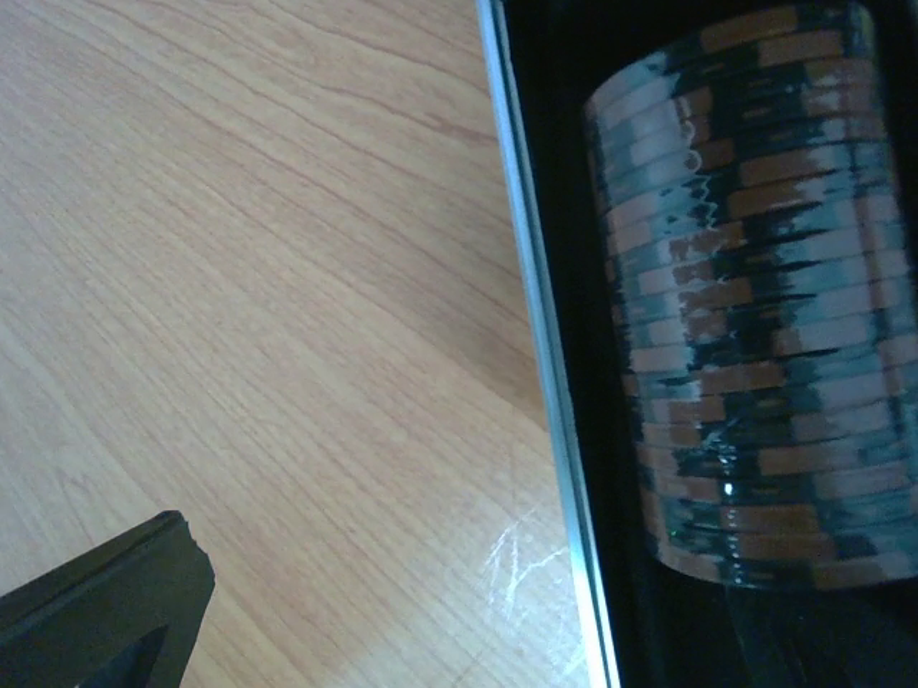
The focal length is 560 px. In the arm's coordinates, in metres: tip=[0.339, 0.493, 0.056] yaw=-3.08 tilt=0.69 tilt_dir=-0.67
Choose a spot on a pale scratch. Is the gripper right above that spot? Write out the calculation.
Pale scratch: pixel (515, 578)
Spot straight below the gripper: (551, 492)
Gap right in the image ≈ -0.008 m
Gap up in the image ≈ -0.022 m
Image right, in the arm's axes = (cos(yaw), sin(yaw)) = (cos(-3.08), sin(-3.08)) = (-0.998, -0.062)
Image up, in the arm's axes = (-sin(yaw), cos(yaw)) = (0.062, -0.998)
Move = gap right · image right + gap up · image up = -0.008 · (-0.998, -0.062) + (-0.022) · (0.062, -0.998) = (0.007, 0.022) m
Goal = tip + move = (0.339, 0.493) + (0.007, 0.022) = (0.346, 0.515) m
Length of the move = √(0.007² + 0.022²) = 0.023 m
Lined up (within 0.02 m)? 0.023 ≥ 0.02, so no
